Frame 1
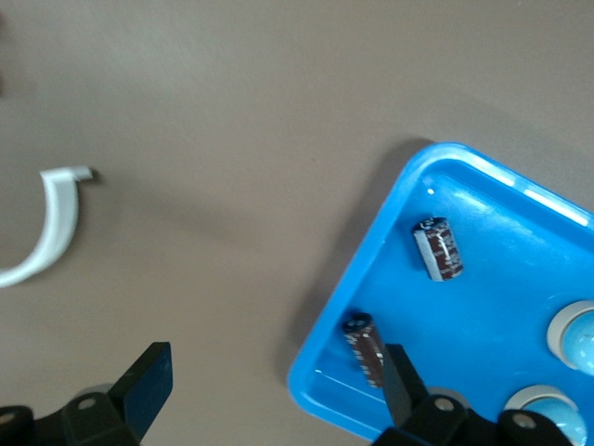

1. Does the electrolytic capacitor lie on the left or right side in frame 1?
Right
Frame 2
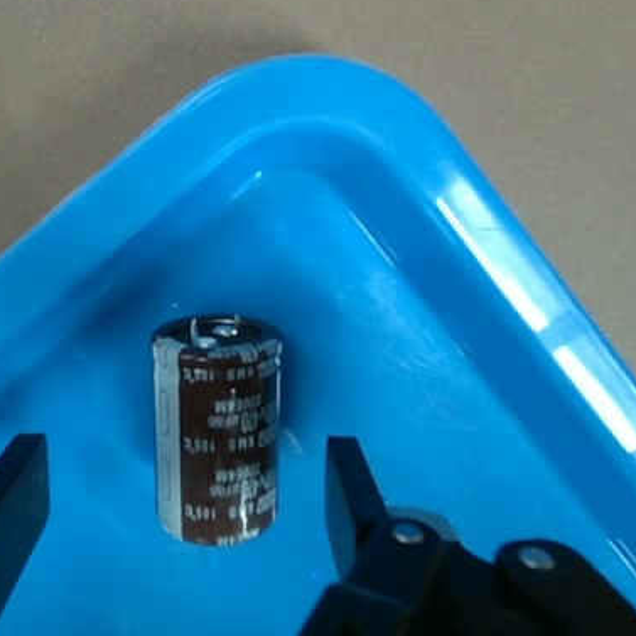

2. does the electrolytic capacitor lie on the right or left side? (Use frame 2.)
Left
